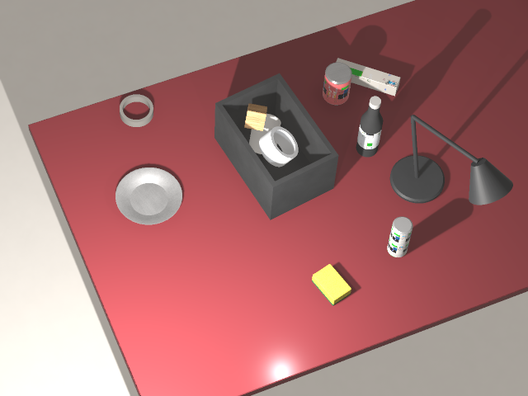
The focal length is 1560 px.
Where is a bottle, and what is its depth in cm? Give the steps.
Pixel: (370, 129)
Edges: (359, 125), (381, 128)
Apparent size = sqrt((381 - 359)**2 + (128 - 125)**2) = 22 px
Physical size ~ 6.0 cm
Distance = focal length * physical size / apparent size = 1560 * 6.0 / 22 = 425.5 cm
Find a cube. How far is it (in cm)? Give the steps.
Pixel: (256, 117)
Edges: (253, 129), (258, 105)
Apparent size = sqrt((258 - 253)**2 + (129 - 105)**2) = 25 px
Physical size ~ 6.6 cm
Distance = focal length * physical size / apparent size = 1560 * 6.6 / 25 = 411.8 cm
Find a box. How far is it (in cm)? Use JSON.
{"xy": [373, 77], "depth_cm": 437.1}
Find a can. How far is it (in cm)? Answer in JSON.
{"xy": [399, 237], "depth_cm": 403.2}
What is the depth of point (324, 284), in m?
4.043
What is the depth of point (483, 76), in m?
4.440
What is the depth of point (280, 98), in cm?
424.8
